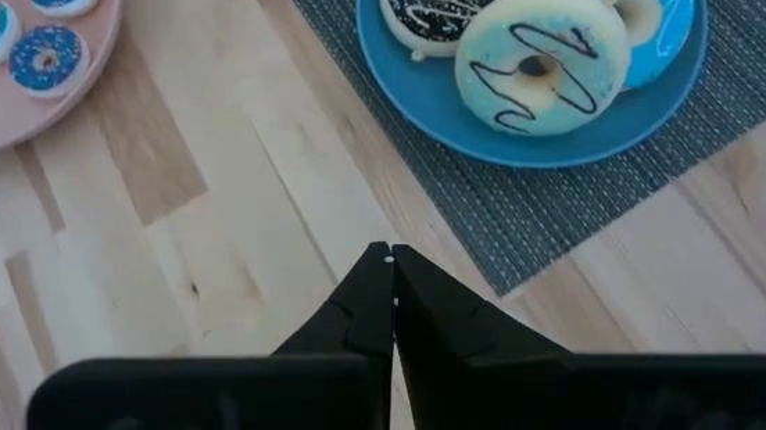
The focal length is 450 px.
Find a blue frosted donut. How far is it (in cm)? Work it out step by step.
Pixel: (50, 53)
Edges: (23, 88), (73, 32)
Apparent span = sqrt((73 - 23)**2 + (88 - 32)**2) = 75 px
Actual span ~ 4.7 cm
Distance from the camera = focal length * actual span / apparent span = 450 * 4.7 / 75 = 28.2 cm
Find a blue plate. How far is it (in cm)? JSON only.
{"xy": [418, 85], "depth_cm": 27.5}
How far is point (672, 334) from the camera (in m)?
0.24
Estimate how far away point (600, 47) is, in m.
0.21
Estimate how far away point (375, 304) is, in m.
0.07
